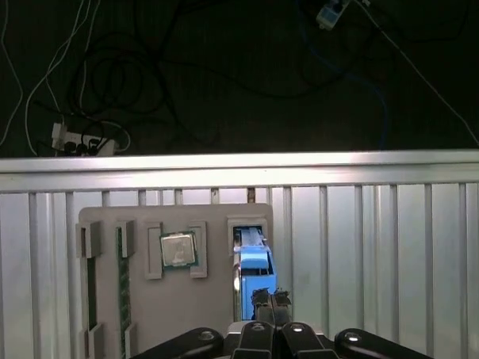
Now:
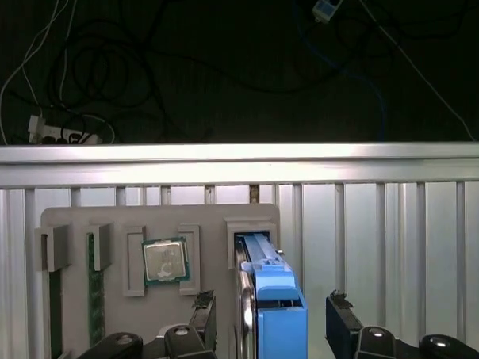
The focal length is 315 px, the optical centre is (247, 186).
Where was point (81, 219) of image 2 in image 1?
[110, 217]
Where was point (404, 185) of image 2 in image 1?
[378, 187]
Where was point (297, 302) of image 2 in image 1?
[270, 270]
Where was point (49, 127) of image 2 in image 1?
[71, 134]
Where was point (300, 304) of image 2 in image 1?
[272, 272]
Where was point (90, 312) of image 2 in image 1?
[119, 290]
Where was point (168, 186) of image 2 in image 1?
[180, 189]
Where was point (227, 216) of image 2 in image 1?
[228, 214]
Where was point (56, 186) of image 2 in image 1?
[90, 190]
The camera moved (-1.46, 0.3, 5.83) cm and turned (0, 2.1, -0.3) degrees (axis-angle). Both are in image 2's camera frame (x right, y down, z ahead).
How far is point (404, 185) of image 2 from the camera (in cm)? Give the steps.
Same point in image 1: (378, 187)
Lens distortion: small
Without the rotation = (378, 187) rotated by (0, -2.1, 0.3) degrees = (365, 188)
Disparity in x = 365 - 404 = -39 px
Pixels from centre = 365 - 247 = 118 px
Depth = (focal length * move right - pixels from centre * move ahead) / disparity = (315 * (-1.46) - 118 * 5.83) / (-39) = (-459.9 - 687.94) / (-39) = -1147.84 / (-39) = 29.4 cm
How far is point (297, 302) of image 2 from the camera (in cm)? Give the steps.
Same point in image 1: (270, 270)
Lens distortion: small
Without the rotation = (270, 270) rotated by (0, -2.1, 0.3) degrees = (258, 270)
Disparity in x = 258 - 297 = -39 px
Pixels from centre = 258 - 247 = 11 px
Depth = (focal length * move right - pixels from centre * move ahead) / disparity = (315 * (-1.46) - 11 * 5.83) / (-39) = (-459.9 - 64.13) / (-39) = -524.03 / (-39) = 13.4 cm
